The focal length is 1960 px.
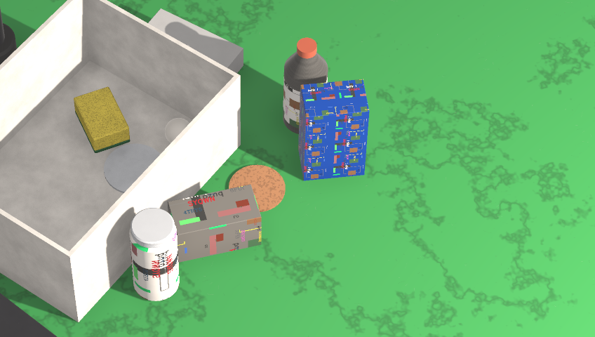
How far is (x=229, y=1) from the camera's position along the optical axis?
322.2cm

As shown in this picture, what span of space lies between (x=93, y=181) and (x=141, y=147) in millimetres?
94

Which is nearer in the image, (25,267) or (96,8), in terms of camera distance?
(25,267)

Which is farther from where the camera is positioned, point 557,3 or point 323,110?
point 557,3

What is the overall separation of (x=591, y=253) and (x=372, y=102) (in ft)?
1.406

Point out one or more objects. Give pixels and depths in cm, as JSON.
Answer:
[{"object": "coaster", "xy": [128, 165], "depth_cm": 300.9}]

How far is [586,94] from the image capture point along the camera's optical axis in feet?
10.234

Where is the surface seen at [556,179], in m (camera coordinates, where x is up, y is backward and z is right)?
(-0.017, -3.018, 0.398)

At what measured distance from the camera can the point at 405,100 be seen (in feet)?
10.187

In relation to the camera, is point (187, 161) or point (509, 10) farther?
point (509, 10)

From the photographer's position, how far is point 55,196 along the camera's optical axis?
2976mm

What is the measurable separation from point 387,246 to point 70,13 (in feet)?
1.975

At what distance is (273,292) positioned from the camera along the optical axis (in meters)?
2.885

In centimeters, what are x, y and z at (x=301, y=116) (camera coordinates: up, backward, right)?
(7.7, -294.7, 0.6)

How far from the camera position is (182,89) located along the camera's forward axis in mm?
3024

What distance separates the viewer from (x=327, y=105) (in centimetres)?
289.2

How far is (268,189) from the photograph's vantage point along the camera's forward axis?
2.990 m

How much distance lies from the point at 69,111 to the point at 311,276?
0.485 metres
